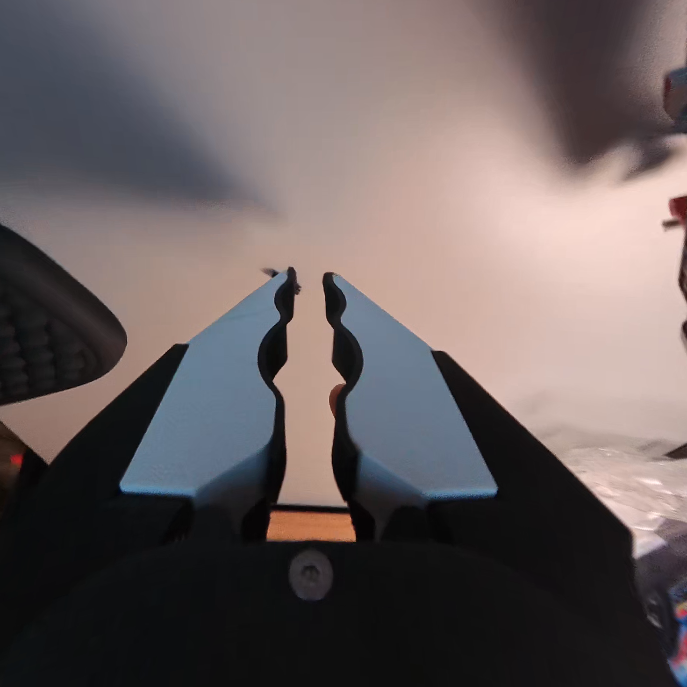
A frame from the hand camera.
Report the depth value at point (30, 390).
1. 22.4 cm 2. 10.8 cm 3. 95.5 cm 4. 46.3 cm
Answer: 1.
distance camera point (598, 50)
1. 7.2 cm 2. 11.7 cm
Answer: 2.
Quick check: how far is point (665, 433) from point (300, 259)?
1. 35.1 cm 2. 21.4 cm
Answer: 1.
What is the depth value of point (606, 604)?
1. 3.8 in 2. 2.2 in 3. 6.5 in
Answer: 2.
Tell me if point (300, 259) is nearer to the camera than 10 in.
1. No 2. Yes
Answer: 2.
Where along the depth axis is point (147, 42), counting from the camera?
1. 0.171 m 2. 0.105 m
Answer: 2.
